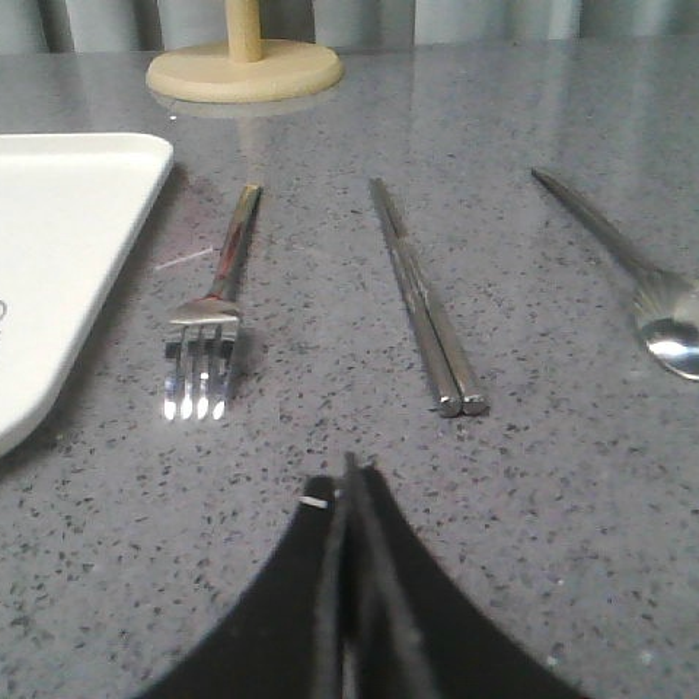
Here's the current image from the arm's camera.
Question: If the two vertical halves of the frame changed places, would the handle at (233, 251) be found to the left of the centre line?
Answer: no

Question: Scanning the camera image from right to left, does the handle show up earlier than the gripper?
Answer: no

